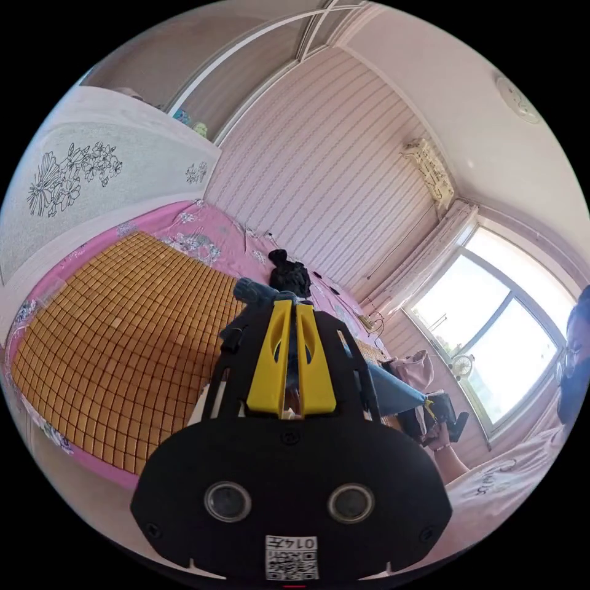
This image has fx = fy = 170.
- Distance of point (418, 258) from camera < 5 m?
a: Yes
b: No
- a: Yes
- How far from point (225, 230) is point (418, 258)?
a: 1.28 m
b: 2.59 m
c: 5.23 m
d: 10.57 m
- b: 2.59 m
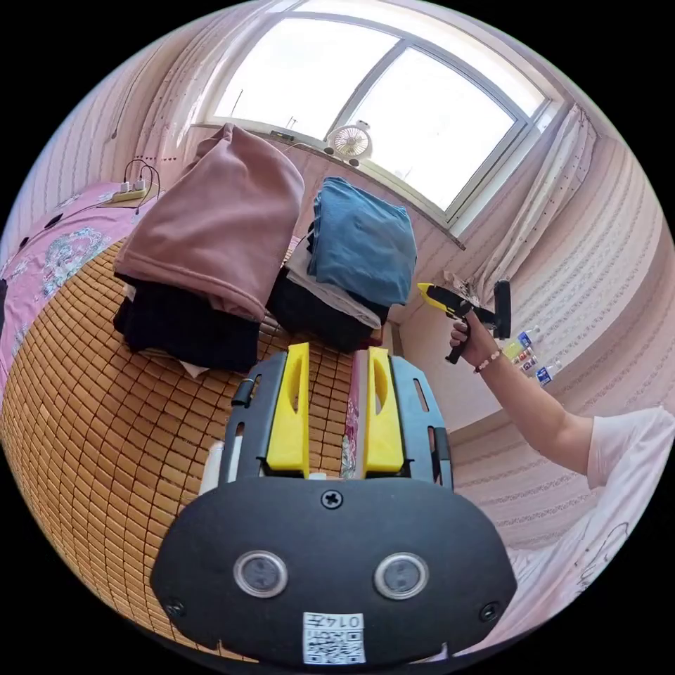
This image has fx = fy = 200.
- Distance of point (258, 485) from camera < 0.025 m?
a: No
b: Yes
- a: No
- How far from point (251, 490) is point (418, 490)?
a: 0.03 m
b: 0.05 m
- b: 0.05 m
